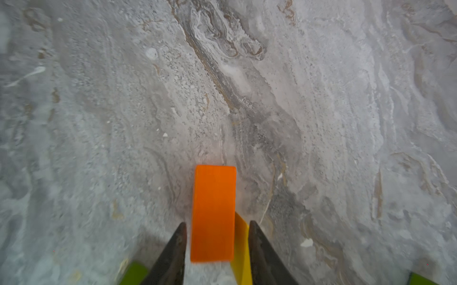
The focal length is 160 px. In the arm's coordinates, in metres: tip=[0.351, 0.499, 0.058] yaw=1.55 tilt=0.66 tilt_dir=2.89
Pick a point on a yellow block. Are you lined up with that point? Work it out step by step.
Yellow block: pixel (241, 241)
Spot straight below the gripper: (217, 225)
Offset right in the picture ≈ 0.016 m
Offset up in the picture ≈ -0.010 m
Picture right, in the arm's axes = (cos(yaw), sin(yaw)) = (cos(1.55), sin(1.55)) = (0.021, 1.000)
Picture up, in the arm's axes = (-sin(yaw), cos(yaw)) = (-1.000, 0.021)
Move = offset right · picture right + offset up · picture up = 0.016 · (0.021, 1.000) + (-0.010) · (-1.000, 0.021) = (0.010, 0.016) m
New position = tip + move = (0.351, 0.499) + (0.010, 0.016) = (0.361, 0.515) m
Distance to move = √(0.010² + 0.016²) = 0.019 m
Lined up (within 0.02 m)? 0.019 < 0.02, so yes
